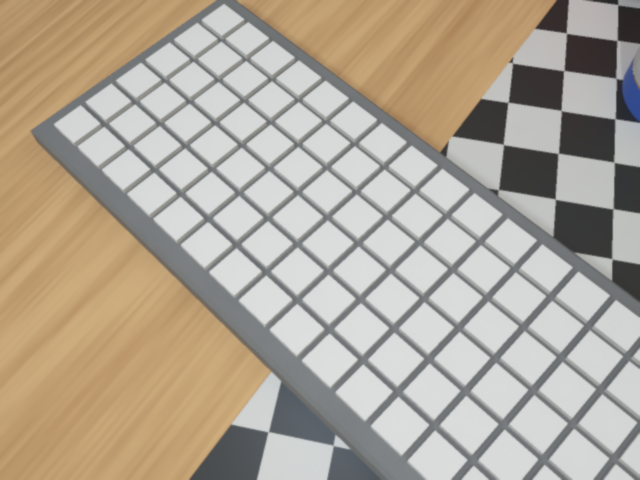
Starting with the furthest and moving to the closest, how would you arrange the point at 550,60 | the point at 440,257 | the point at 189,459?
the point at 550,60, the point at 440,257, the point at 189,459

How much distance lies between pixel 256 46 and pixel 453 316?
0.17 metres

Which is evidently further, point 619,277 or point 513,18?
point 513,18

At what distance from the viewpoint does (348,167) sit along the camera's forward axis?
33.9 cm

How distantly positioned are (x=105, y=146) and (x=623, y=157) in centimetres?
25.3

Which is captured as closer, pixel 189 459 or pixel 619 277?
pixel 189 459

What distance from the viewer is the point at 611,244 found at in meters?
0.34

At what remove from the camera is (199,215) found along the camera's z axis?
0.33 metres

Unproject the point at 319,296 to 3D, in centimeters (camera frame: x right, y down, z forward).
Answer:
(0.0, 2.4, 30.8)

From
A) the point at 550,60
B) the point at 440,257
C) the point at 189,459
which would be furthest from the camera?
the point at 550,60

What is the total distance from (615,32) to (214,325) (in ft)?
0.89

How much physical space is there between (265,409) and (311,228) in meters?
0.08

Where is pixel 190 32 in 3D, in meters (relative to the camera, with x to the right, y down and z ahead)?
(-0.068, -0.109, 0.380)

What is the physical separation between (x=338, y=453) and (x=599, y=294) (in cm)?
12.8

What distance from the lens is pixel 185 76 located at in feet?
1.20

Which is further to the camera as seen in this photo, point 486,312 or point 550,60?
point 550,60

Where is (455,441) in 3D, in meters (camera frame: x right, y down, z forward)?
(0.053, 0.078, 0.282)

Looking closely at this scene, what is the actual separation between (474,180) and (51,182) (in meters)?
0.20

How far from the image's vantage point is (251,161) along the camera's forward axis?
34.1cm

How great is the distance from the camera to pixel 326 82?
14.30 inches

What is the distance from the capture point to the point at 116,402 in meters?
0.30

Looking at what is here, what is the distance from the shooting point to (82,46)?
1.308 feet

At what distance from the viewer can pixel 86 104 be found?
0.36 meters
